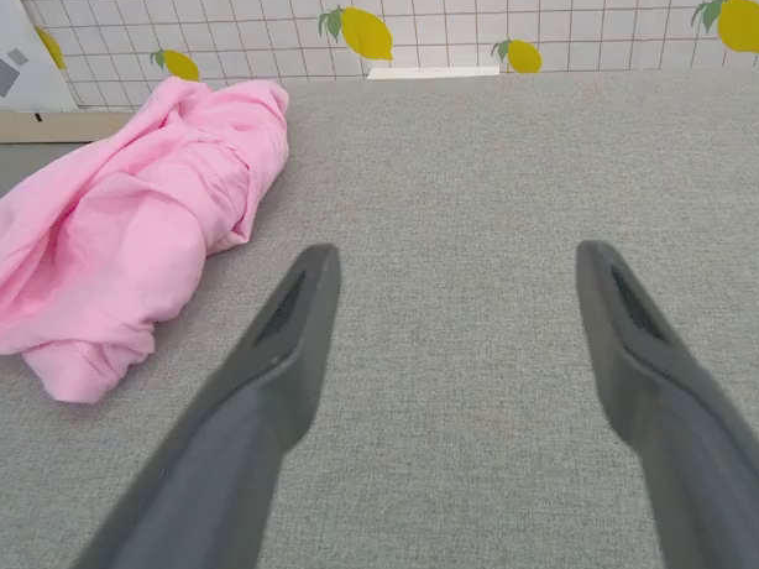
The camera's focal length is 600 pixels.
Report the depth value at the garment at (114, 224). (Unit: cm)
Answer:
It's roughly 29.0 cm from the lens.
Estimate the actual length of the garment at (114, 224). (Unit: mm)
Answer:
I'd put the garment at (114, 224) at 200 mm.
